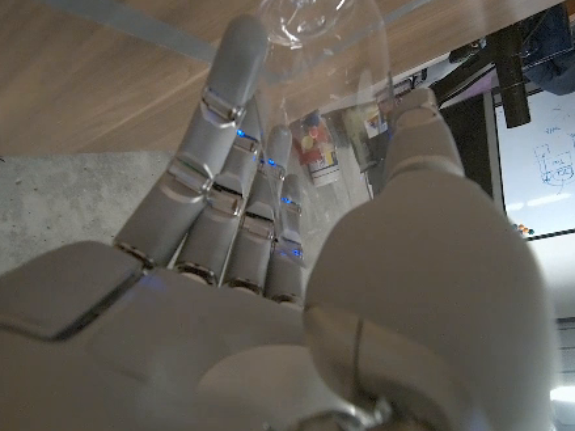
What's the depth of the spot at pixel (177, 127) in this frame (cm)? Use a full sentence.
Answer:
The distance between the lens and the spot at pixel (177, 127) is 38.0 centimetres.
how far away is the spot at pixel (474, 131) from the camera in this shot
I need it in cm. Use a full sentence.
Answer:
The estimated depth of the spot at pixel (474, 131) from the camera is 70.5 centimetres.
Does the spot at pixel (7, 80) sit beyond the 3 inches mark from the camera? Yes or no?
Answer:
Yes
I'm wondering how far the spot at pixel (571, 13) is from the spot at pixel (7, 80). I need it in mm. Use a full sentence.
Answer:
The spot at pixel (7, 80) and the spot at pixel (571, 13) sit about 841 millimetres from each other.
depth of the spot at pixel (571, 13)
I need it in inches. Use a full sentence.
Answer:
The spot at pixel (571, 13) is at a depth of 21.2 inches.
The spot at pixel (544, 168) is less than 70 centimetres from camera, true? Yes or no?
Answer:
No
